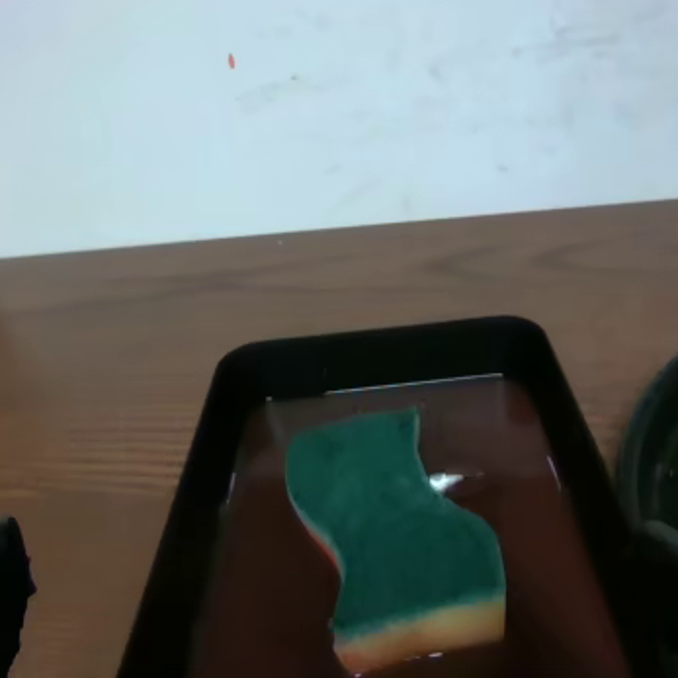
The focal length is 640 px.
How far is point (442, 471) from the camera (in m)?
0.325
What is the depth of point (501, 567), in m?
0.237
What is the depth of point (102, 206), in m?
0.650
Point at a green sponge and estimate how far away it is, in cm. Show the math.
Pixel: (409, 546)
Opposite edges: (330, 557), (474, 514)
Apparent size = √((474 - 330)² + (557 - 514)²) = 150 px
Actual size ≈ 6.2 cm
Distance = focal length × actual size / apparent size = 640 × 6.2 / 150 = 26.5 cm
